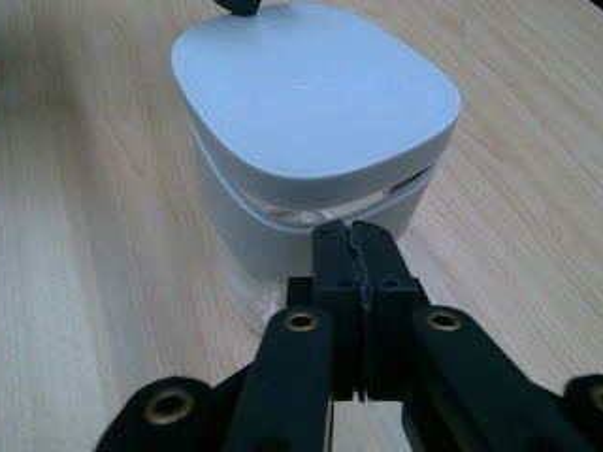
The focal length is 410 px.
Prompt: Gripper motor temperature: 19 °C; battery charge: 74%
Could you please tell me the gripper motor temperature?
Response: The gripper motor temperature is 19 °C.

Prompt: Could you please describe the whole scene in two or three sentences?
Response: A light-coloured container with a rounded-square lid stands on a pale wood-grain surface, and its lid looks tilted, leaving a gap beneath the edge. The black gripper jaws reach in from the bottom of the view and are closed together. A small part of a dark object is visible at the far edge of the lid.

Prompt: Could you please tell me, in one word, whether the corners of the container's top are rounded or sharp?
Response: Rounded

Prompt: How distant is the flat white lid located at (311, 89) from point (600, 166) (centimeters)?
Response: 26.9 centimetres

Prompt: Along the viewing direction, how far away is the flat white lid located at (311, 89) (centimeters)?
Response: 12.8 centimetres

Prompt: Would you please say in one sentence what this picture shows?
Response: A pale container with a lid sits on a wood-grain surface, with the black jaws of a gripper in front of it.

